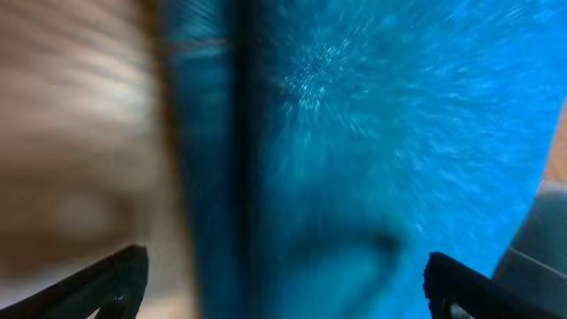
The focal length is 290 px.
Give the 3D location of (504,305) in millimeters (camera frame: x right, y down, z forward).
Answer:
(47, 31, 61)

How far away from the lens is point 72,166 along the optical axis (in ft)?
0.300

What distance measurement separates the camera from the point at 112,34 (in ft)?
0.288

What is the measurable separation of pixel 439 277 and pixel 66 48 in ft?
0.424

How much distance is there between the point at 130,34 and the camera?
3.53 inches

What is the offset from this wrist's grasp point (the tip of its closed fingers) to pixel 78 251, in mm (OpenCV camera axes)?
(-70, -2, 3)

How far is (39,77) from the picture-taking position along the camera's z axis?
8.2 centimetres

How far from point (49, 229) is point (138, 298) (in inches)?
1.45

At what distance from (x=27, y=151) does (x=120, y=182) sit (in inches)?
1.05

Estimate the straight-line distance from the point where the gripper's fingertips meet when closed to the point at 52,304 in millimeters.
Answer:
60

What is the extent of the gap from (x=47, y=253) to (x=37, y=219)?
13 mm

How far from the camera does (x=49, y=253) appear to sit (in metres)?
0.094

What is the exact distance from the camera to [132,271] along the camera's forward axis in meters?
0.087

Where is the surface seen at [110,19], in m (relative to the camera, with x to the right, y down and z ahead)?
(-0.053, -0.043, 0.087)

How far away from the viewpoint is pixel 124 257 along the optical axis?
0.084 meters

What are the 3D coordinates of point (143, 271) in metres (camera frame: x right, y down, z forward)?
(-0.047, 0.037, 0.094)

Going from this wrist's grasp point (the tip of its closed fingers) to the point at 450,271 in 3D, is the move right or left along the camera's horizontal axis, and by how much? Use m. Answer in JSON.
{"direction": "right", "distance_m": 0.047}

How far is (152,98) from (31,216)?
5.2cm

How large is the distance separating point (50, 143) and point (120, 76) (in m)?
0.030

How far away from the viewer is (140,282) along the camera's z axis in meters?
0.092

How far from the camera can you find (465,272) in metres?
0.075
